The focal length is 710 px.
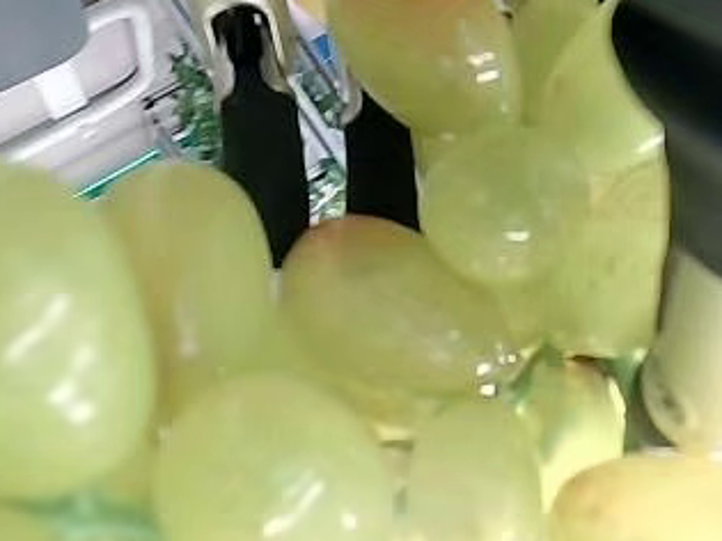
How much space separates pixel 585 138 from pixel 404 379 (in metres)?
0.041

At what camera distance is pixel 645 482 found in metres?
0.092

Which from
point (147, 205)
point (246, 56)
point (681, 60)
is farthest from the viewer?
point (246, 56)

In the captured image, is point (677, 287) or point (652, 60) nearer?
point (652, 60)

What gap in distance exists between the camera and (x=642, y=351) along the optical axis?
101mm

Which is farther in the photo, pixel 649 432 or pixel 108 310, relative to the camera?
pixel 649 432

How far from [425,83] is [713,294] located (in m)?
0.047

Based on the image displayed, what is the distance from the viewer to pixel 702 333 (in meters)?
0.092

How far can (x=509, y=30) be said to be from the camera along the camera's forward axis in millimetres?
107

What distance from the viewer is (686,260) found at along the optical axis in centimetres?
9.0

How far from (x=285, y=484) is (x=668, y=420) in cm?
5.8

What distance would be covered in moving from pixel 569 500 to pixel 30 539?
61 mm

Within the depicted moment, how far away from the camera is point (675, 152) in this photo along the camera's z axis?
7.3 cm

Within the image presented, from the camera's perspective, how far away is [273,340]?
9.1 cm

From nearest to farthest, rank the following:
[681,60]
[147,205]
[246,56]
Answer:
1. [681,60]
2. [147,205]
3. [246,56]

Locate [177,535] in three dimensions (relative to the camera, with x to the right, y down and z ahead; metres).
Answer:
(-0.019, 0.028, 0.077)

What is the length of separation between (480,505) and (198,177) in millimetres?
53

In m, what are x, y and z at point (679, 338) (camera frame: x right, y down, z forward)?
(0.044, 0.009, 0.094)

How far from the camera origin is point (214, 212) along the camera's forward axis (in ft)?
0.291

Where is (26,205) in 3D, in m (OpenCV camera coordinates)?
(-0.031, -0.006, 0.073)

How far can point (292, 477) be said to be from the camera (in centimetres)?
7.5

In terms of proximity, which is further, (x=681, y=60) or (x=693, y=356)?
(x=693, y=356)
